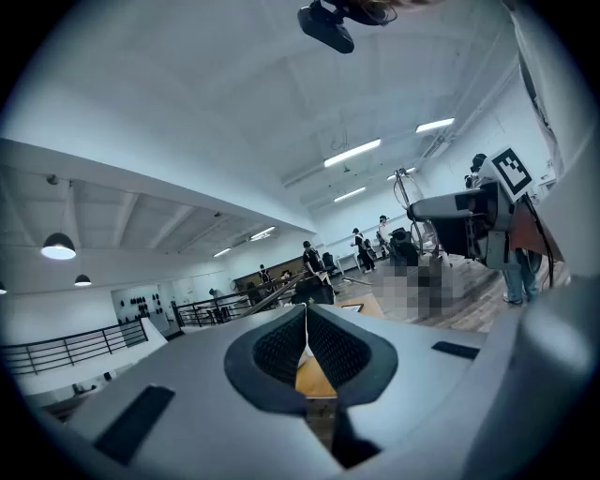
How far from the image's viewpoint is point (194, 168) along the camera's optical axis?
110.3cm

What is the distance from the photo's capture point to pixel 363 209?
5.96m

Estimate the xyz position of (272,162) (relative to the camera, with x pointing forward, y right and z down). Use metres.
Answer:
(3.188, -0.713, -1.851)

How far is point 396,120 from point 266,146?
11.426 feet

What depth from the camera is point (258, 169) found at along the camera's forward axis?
8.663ft

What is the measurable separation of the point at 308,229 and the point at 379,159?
363.9 centimetres

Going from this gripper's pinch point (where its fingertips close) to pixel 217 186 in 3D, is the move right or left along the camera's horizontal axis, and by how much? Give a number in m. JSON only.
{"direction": "left", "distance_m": 0.926}

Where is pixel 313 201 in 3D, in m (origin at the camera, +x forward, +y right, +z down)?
(5.573, 0.487, -1.494)

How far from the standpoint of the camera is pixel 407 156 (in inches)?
174.16

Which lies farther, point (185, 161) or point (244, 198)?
point (244, 198)

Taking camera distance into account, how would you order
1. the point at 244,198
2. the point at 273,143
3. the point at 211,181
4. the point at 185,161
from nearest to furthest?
the point at 185,161 → the point at 211,181 → the point at 244,198 → the point at 273,143

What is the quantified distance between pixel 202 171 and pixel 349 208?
582.3cm

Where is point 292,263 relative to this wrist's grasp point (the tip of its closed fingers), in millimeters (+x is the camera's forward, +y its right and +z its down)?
(6081, -428, 1094)

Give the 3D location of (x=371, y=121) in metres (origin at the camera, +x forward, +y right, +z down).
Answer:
(2.655, 1.710, -2.851)

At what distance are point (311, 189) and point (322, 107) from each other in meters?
3.07

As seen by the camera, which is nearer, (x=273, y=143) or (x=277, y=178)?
(x=273, y=143)

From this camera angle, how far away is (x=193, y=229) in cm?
427.3

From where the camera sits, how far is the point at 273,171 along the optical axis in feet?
11.44

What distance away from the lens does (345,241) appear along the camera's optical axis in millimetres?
6036

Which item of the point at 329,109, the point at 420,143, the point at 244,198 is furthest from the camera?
the point at 420,143

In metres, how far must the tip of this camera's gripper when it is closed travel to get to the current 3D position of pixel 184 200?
1.50

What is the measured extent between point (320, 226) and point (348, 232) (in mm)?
1279

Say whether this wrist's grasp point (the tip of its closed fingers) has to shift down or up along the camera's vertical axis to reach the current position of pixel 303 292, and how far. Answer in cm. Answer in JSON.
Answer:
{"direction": "down", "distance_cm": 64.0}

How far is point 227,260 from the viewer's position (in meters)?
6.67

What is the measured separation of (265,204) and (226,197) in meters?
0.99

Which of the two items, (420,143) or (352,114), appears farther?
(420,143)

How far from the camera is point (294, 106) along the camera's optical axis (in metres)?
1.95
